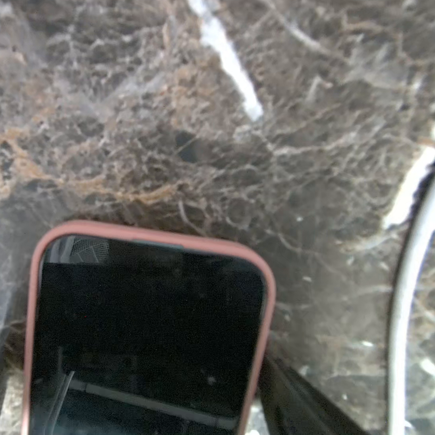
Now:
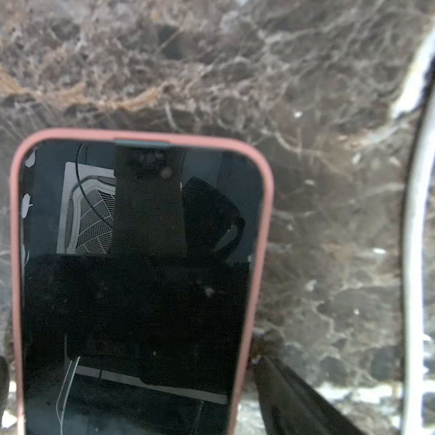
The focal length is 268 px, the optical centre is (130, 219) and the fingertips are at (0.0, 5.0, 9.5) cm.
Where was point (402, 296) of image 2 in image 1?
[386, 385]
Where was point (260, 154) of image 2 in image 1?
[264, 259]
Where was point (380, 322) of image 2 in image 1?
[366, 408]
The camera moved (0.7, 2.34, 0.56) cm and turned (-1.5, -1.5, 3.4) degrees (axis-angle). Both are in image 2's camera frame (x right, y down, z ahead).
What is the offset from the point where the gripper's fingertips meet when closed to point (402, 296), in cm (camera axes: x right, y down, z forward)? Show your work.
Match in image 1: (386, 385)
Lens distortion: small, but non-square pixels can throw off triangulation
Estimated depth: about 8.8 cm
Right of the camera = (x - centre x) * depth / focal length = (402 - 130) * 8.8 / 268 = 8.9 cm
Down from the camera = (y - centre y) * depth / focal length = (296 - 219) * 8.8 / 268 = 2.5 cm
Offset = (right, down, depth) - fingertips = (8.9, 2.5, 8.8) - (0.0, 5.0, 9.5) = (8.9, -2.5, -0.7) cm
Would the fingertips close on that exact spot? no
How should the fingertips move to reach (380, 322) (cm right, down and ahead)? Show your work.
Match in image 1: (366, 408)
Lens distortion: small, but non-square pixels can throw off triangulation
Estimated depth: about 9.0 cm
Right of the camera: about 8.4 cm
Down from the camera: about 3.3 cm
Offset = (right, down, depth) - fingertips = (8.4, 3.3, 9.0) - (0.0, 5.0, 9.5) = (8.4, -1.7, -0.5) cm
Would the fingertips close on that exact spot? no
